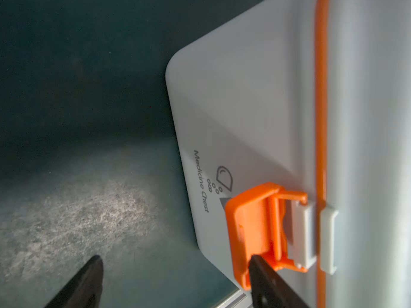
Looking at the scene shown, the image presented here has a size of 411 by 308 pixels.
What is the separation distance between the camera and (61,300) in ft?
0.20

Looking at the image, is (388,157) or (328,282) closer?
(388,157)

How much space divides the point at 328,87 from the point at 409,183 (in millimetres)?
45

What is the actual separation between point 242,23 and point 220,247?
0.542ft

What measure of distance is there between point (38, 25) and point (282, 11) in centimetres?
14.3

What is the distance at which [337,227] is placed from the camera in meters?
0.10

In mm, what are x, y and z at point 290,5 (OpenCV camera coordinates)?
(35, -59, 93)

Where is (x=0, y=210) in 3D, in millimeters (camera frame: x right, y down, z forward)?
(-133, 35, 110)

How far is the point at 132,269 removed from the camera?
0.585 ft

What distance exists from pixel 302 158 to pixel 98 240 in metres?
0.16

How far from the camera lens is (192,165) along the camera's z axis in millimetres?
179

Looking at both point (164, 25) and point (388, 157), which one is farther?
point (164, 25)

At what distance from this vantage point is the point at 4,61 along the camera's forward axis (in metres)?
0.10

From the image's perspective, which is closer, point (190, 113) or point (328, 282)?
point (328, 282)

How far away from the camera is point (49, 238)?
0.13 metres

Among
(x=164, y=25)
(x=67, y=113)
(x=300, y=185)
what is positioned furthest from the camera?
(x=164, y=25)

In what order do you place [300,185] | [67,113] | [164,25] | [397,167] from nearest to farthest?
[397,167]
[300,185]
[67,113]
[164,25]

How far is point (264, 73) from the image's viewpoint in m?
0.11

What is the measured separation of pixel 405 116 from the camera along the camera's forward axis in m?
0.08

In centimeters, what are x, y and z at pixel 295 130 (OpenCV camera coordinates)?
(4.2, -1.0, 10.4)

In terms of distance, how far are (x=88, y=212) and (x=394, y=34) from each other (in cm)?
18.8

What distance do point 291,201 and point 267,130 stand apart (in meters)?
0.04

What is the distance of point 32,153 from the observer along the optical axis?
0.12 metres
